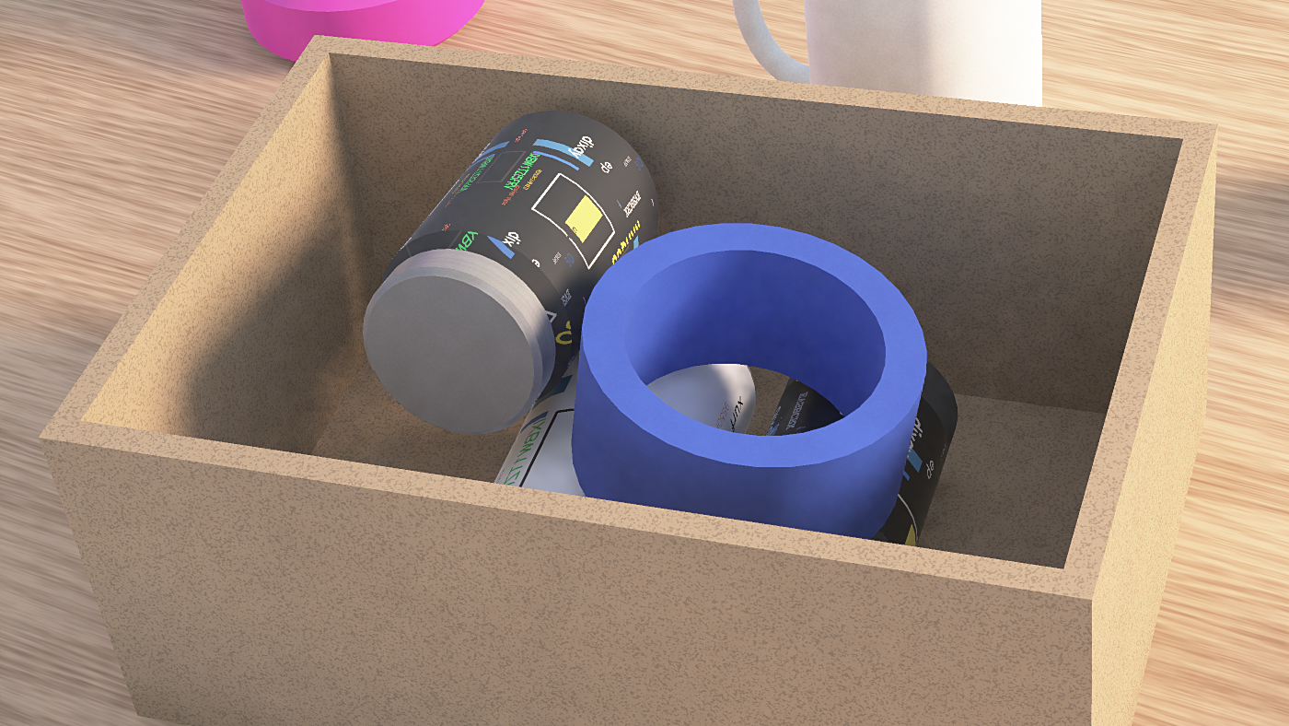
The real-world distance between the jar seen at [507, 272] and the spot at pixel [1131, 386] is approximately 18 cm.
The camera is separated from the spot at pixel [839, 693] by 72 cm.
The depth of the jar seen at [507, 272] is 78 cm.
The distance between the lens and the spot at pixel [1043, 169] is 82 cm.
